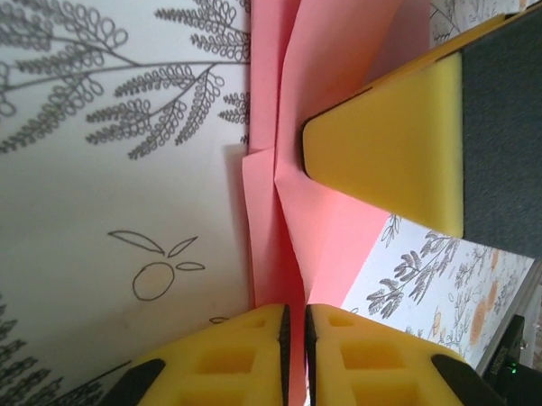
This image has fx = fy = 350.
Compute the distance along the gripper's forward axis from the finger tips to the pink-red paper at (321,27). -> 3.2 centimetres
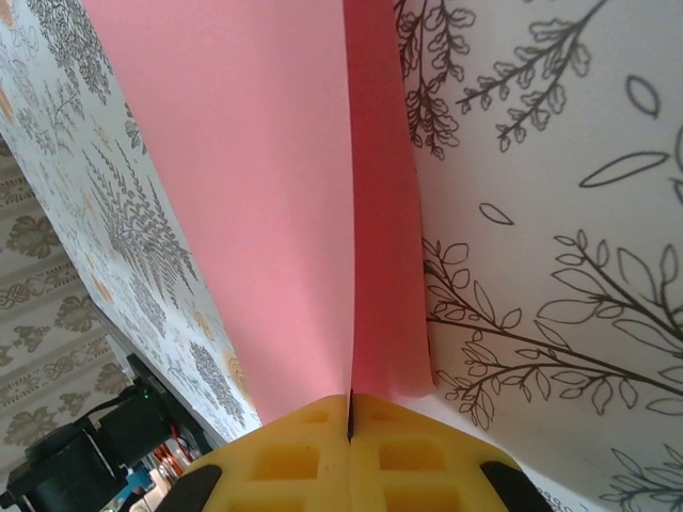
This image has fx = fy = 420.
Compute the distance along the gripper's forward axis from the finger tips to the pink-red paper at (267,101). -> 2.0 centimetres
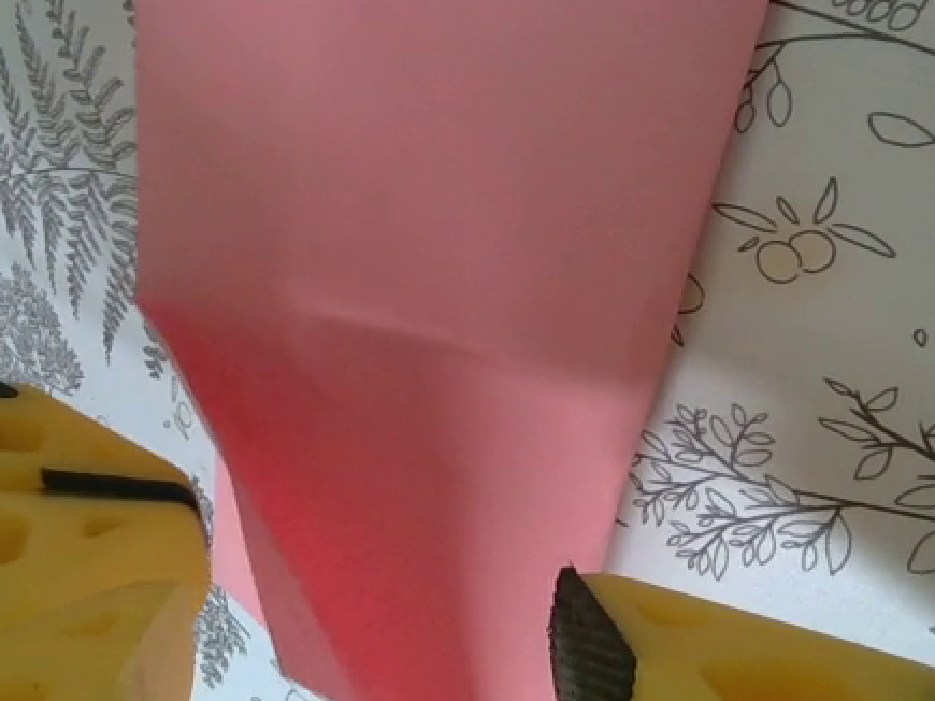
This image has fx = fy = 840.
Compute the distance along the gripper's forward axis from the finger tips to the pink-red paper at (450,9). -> 5.4 centimetres
